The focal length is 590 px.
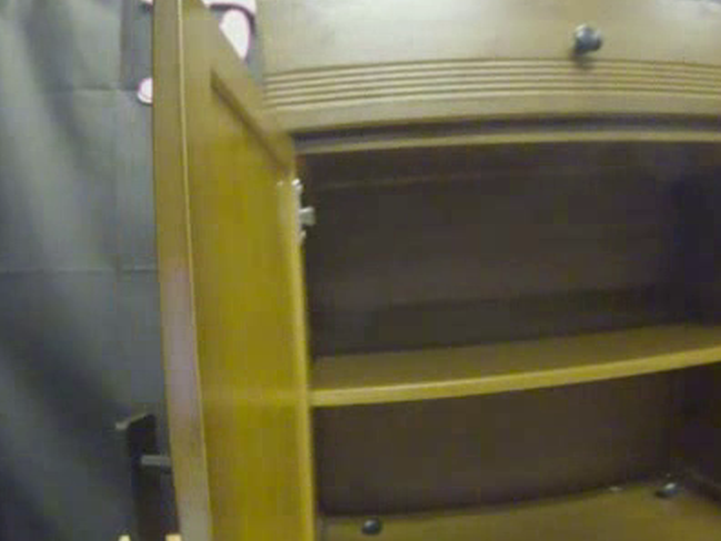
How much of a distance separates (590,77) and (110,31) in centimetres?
100.4

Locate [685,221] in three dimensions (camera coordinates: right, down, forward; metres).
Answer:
(0.516, -0.086, 0.813)

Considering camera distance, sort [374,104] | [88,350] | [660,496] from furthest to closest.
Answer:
[88,350] > [660,496] > [374,104]

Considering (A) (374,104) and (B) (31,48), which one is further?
(B) (31,48)

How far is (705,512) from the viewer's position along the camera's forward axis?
0.661 m

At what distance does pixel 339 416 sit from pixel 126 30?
0.973 metres

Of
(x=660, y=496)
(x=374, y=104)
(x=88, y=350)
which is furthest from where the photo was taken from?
(x=88, y=350)

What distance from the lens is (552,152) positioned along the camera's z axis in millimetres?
564

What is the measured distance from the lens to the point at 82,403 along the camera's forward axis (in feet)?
3.048

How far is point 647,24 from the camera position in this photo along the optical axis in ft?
1.633

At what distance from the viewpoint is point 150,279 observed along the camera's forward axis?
38.83 inches

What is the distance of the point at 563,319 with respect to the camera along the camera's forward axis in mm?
831

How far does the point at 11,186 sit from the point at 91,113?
22.8 centimetres

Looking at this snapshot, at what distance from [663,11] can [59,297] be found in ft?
3.411

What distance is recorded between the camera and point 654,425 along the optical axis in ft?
2.807

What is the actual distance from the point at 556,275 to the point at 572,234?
0.246 ft

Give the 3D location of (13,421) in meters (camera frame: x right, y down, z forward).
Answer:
(-0.617, 0.317, 0.885)

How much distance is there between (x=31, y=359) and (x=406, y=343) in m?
0.661

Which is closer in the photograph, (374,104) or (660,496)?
(374,104)

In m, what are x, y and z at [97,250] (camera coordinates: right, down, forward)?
(-0.471, -0.043, 0.971)

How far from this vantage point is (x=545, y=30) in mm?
495

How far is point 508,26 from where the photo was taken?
49.4cm
